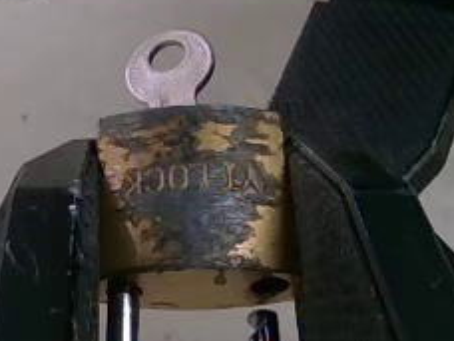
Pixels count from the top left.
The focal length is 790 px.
Measure the brass padlock @ x=198, y=214 for me, longest side. Use cm. No need to be exact. Answer in a sentence.
I'd guess 4 cm.
To grasp the brass padlock @ x=198, y=214, what opening width is needed (cm)? No need to be exact. Tell me briefly.
Best guess: 2 cm.
Estimate the distance between the camera and the brass padlock @ x=198, y=214. Use cm. No need to be exact. Tell me briefly.
Somewhere near 9 cm.
